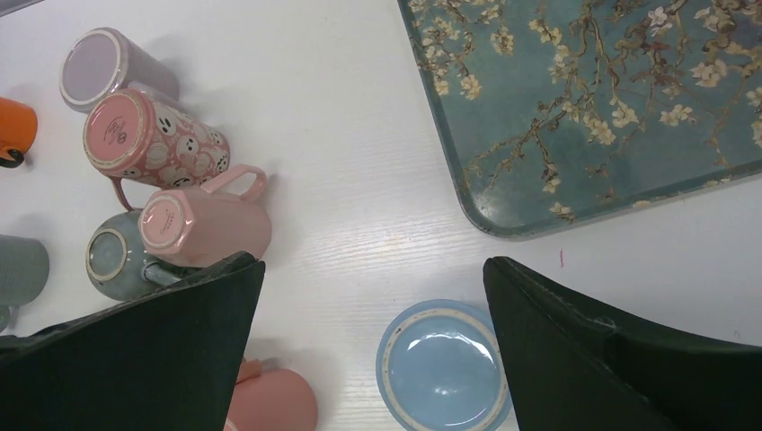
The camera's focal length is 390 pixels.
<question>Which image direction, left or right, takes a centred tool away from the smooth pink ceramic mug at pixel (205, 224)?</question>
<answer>Right</answer>
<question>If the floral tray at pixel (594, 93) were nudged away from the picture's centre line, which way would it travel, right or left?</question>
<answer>Right</answer>
